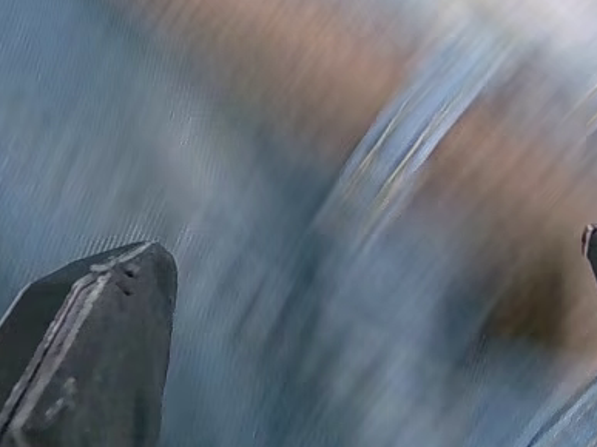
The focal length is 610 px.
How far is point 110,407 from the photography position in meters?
0.072

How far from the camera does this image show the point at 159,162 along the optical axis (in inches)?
5.42

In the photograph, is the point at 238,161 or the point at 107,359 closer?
the point at 107,359

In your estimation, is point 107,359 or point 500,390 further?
point 500,390

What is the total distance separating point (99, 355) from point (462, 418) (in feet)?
0.232

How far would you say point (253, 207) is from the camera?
0.424ft

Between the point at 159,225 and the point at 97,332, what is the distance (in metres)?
0.062

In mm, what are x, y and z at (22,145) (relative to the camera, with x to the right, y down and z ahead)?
(-64, -18, 144)

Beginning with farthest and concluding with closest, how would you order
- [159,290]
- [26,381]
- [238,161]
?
[238,161] > [159,290] > [26,381]

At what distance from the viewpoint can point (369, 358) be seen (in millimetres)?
115

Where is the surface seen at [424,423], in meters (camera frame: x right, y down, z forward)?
(0.023, 0.037, 0.112)

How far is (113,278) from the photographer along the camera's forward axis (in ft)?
0.252

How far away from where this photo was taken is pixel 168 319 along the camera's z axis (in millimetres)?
99

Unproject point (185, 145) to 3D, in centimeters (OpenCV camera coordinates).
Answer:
(-2.5, -1.8, 13.8)

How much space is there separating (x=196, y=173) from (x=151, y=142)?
0.56 inches

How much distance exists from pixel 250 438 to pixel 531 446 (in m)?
0.053

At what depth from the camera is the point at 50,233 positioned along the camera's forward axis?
0.135 metres

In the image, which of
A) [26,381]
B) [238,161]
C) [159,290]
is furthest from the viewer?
[238,161]

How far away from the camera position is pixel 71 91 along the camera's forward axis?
0.486ft

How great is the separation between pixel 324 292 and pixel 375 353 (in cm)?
1.5

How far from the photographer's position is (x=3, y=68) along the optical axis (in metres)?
0.152

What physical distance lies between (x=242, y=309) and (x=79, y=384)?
0.184 feet

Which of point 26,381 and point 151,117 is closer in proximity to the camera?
point 26,381
